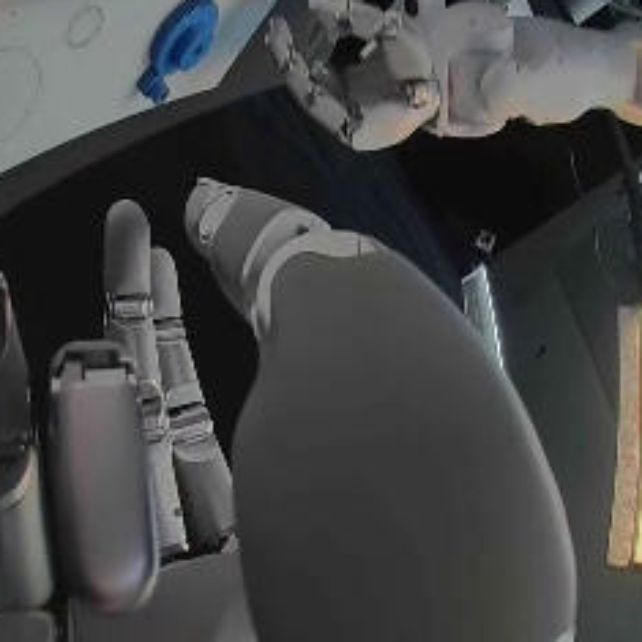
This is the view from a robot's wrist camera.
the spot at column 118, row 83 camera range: 21.5 cm
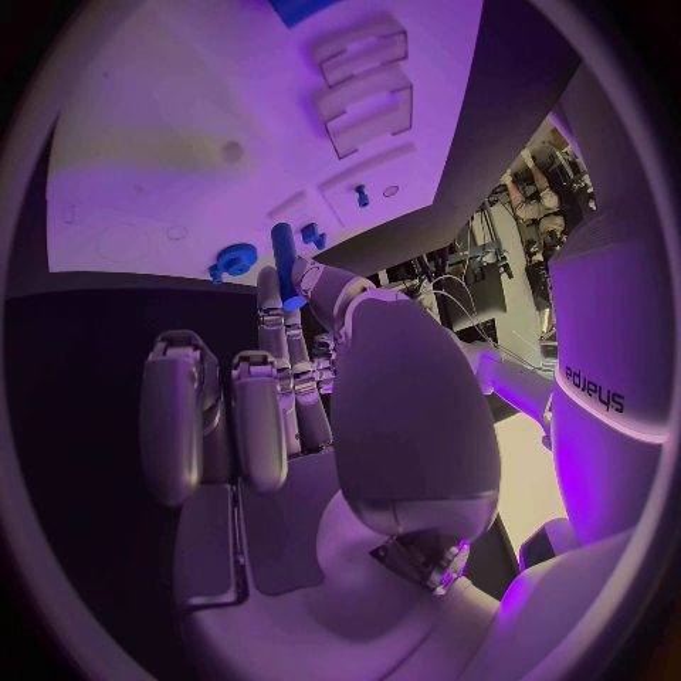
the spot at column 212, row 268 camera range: 24.1 cm
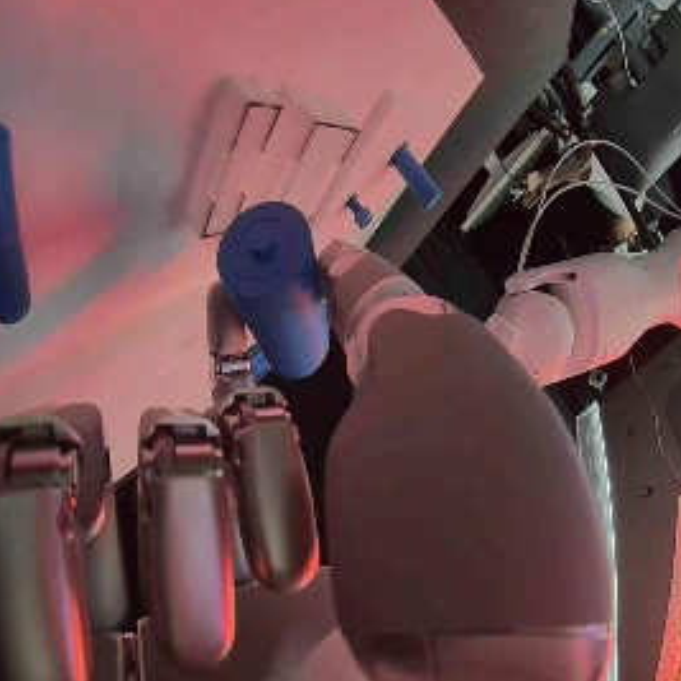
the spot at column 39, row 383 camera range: 11.9 cm
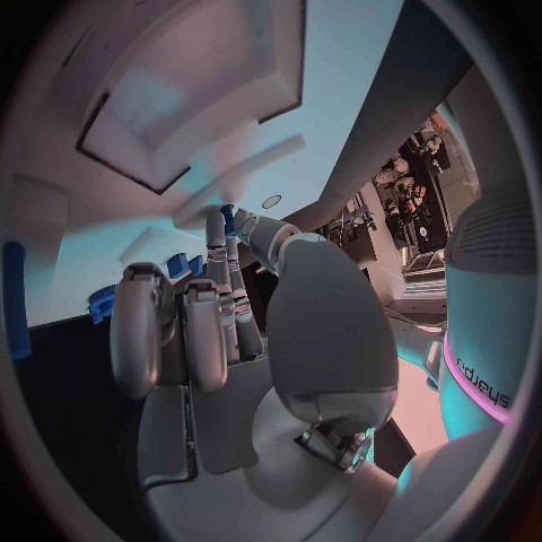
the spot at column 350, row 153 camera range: 14.6 cm
